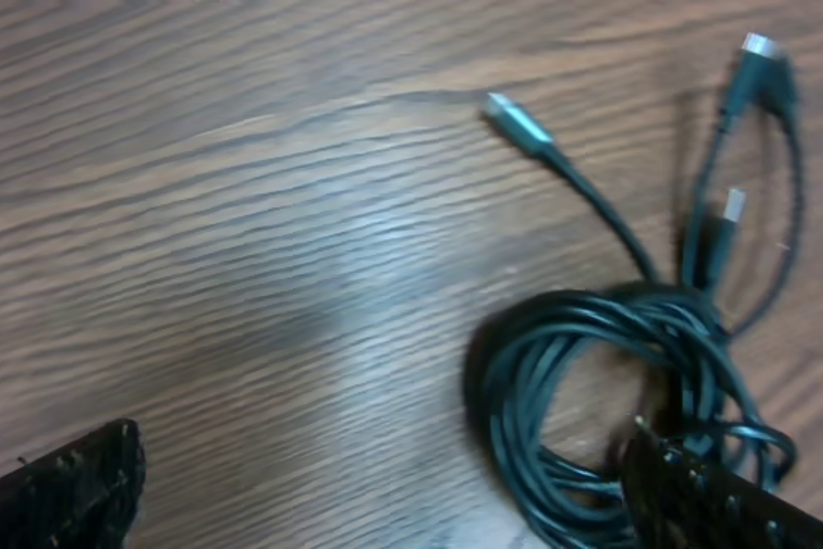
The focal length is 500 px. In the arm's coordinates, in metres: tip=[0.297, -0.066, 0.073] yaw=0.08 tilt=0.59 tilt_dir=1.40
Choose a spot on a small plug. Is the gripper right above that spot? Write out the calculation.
Small plug: at (509, 116)
Spot straight below the gripper: (349, 396)
Error right in the picture ≈ 0.059 m
Error up in the picture ≈ 0.108 m
Picture right, in the arm's axes = (cos(yaw), sin(yaw)) = (cos(0.08), sin(0.08)) = (0.997, 0.080)
Picture up, in the arm's axes = (-sin(yaw), cos(yaw)) = (-0.080, 0.997)
Move = error right × picture right + error up × picture up = 0.059 × (0.997, 0.080) + 0.108 × (-0.080, 0.997) = (0.050, 0.112) m
Goal = tip + move = (0.297, -0.066) + (0.050, 0.112) = (0.347, 0.046) m
Distance to move = √(0.050² + 0.112²) = 0.123 m
Lined up (within 0.02 m)? 0.123 ≥ 0.02, so no
